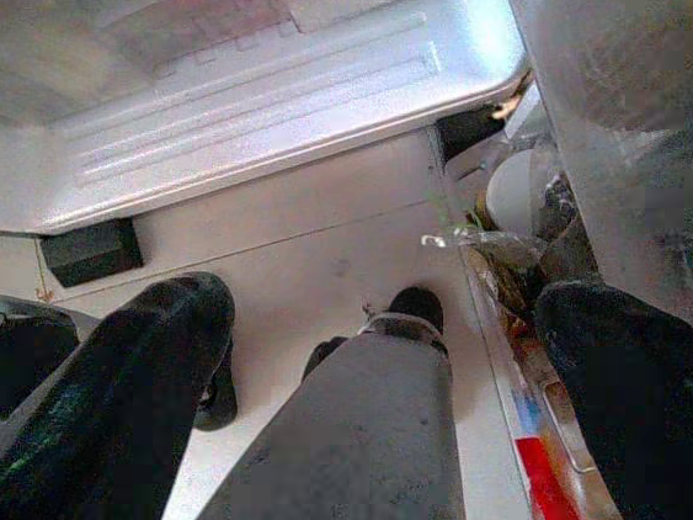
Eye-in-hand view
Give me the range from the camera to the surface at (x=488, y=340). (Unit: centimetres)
60.3 cm
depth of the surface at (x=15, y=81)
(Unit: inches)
18.3 in
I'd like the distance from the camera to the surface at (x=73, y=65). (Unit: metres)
0.467 m
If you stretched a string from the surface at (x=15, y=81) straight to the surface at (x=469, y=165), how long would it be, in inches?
18.1 in
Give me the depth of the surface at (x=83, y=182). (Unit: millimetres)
570 mm
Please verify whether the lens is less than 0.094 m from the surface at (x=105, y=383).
yes
